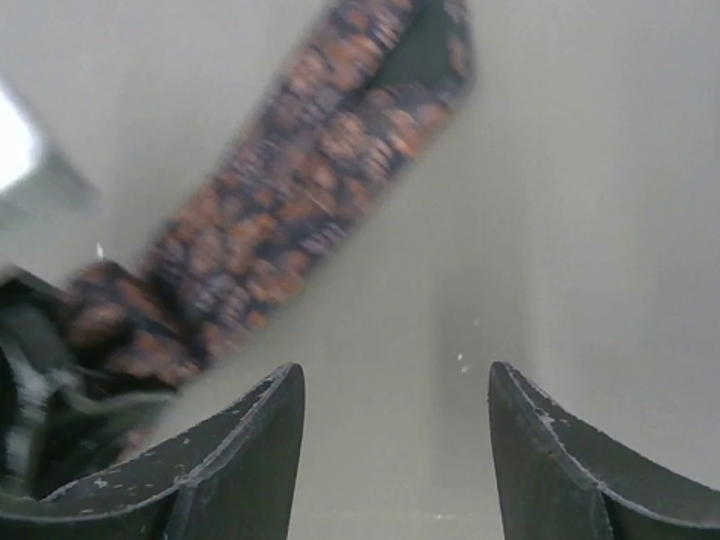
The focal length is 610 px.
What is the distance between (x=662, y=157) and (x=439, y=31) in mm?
102

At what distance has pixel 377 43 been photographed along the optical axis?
25.1cm

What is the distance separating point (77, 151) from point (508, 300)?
0.23 m

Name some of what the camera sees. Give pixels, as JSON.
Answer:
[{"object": "tie", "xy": [319, 153]}]

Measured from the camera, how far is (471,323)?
23.3 cm

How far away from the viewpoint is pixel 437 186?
9.74 inches

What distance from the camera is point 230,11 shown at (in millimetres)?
298

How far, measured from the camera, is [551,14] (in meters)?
0.24

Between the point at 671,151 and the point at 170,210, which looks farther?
the point at 170,210

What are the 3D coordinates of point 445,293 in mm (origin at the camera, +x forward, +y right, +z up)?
(239, 34, -9)

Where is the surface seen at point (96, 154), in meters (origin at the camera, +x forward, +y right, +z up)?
(0.308, -0.129, 0.056)

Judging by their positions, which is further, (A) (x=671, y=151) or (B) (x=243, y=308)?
(B) (x=243, y=308)

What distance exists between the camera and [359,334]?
9.74 inches

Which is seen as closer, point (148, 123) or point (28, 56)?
point (148, 123)

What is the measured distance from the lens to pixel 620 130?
22.7 cm

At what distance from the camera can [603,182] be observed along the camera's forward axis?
0.23m

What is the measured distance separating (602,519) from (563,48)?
0.721 ft

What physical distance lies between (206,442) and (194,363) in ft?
0.51
